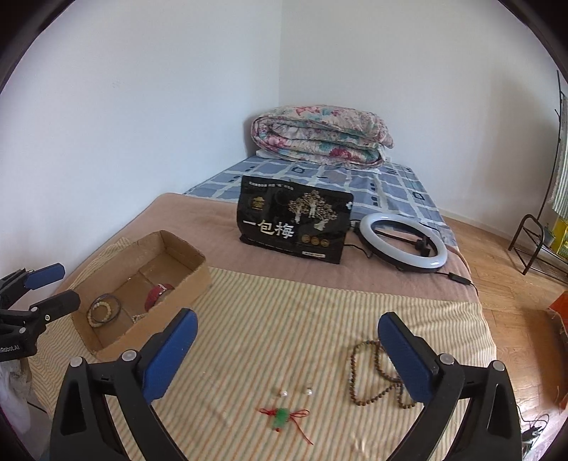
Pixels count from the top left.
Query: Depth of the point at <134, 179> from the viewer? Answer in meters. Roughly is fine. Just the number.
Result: 0.54
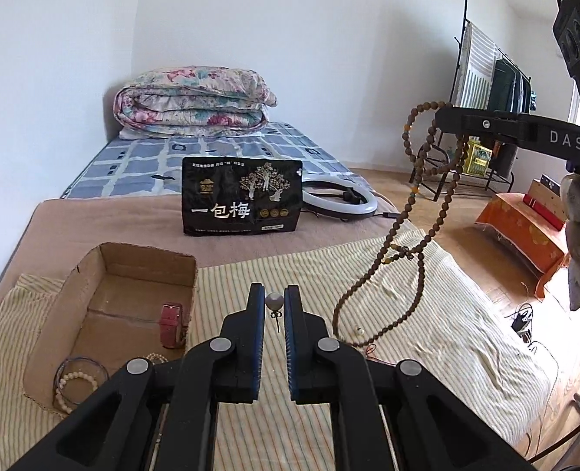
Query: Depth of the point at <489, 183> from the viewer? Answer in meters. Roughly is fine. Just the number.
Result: 2.52
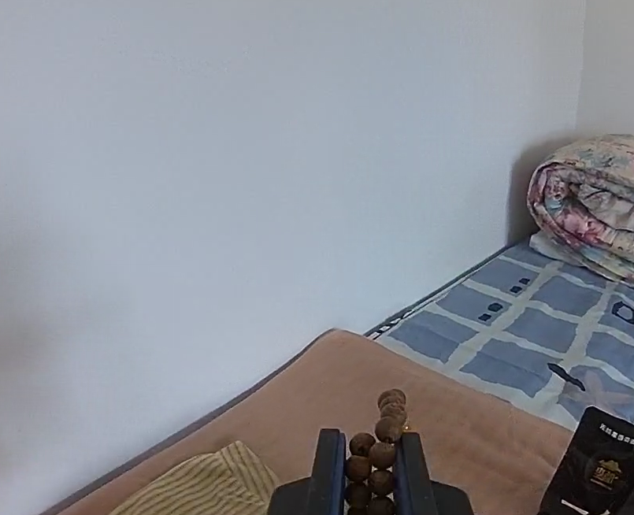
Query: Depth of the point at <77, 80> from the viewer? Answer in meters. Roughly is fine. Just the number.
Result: 0.36
